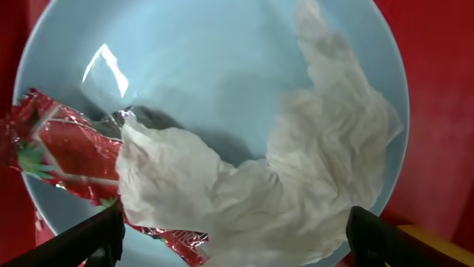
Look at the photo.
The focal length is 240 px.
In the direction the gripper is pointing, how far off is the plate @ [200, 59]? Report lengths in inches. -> about 2.3 inches
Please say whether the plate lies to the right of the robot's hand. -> no
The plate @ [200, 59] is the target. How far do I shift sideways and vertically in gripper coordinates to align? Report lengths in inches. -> 0.7 inches left, 2.1 inches up
